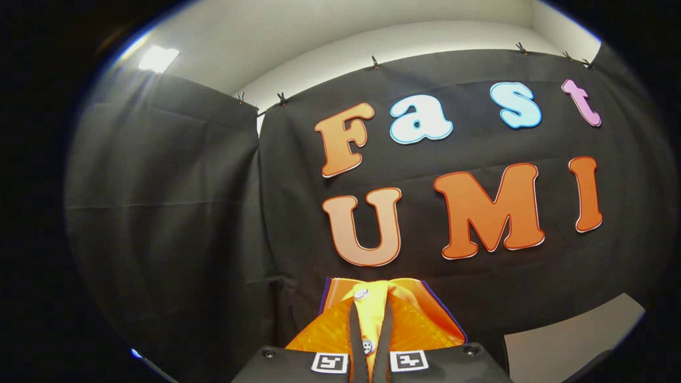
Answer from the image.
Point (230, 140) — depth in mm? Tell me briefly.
998 mm from the camera.
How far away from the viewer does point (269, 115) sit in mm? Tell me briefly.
Maybe 1264 mm.
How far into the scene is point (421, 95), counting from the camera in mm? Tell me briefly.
Somewhere near 805 mm.
